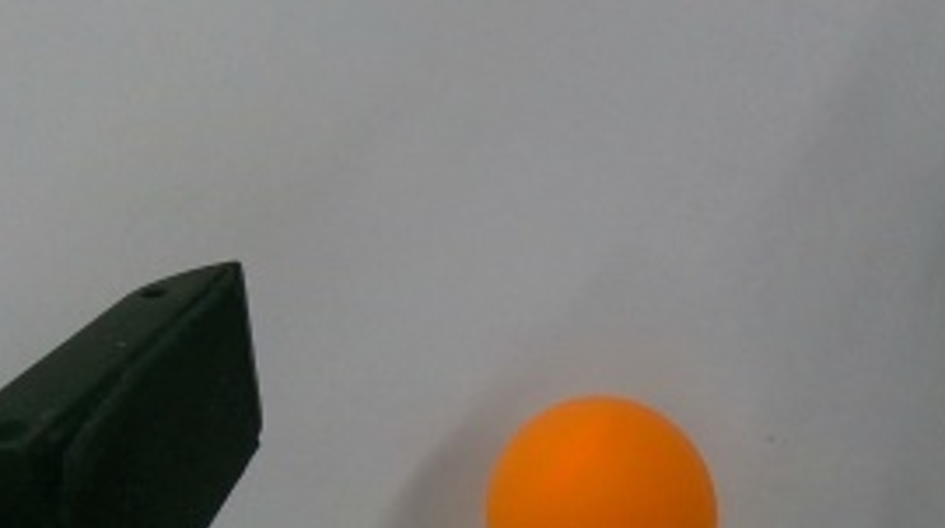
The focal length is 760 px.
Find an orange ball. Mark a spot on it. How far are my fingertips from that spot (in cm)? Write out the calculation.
Where the fingertips would meet: pixel (601, 326), depth ≈ 11.2 cm
Orange ball: pixel (600, 501), depth ≈ 11.9 cm
Forward = object depth − fingertip depth = 11.9 − 11.2 = 0.7 cm
Right of the fingertips ≈ 0.1 cm
Down from the fingertips ≈ 2.8 cm
Distance = √(forward² + right² + down²) = √(0.7² + 0.1² + 2.8²) = 2.9 cm
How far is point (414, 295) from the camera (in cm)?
17.8
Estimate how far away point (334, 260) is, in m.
0.18
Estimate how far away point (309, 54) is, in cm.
21.9
